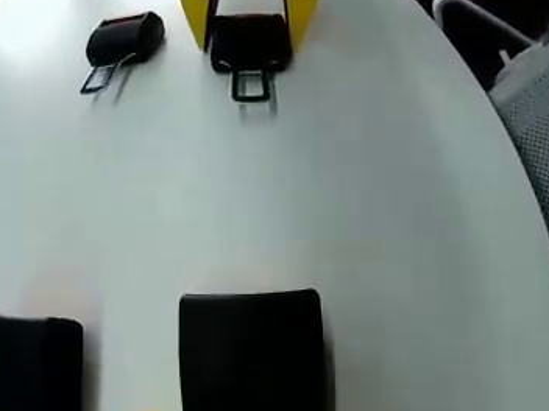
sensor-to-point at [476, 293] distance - 14.0 cm
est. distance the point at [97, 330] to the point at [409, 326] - 14.1 cm
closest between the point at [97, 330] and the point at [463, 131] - The point at [97, 330]
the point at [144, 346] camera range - 12.2 cm
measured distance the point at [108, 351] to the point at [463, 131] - 24.1 cm
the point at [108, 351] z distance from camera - 12.0 cm
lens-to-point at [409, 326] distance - 13.2 cm
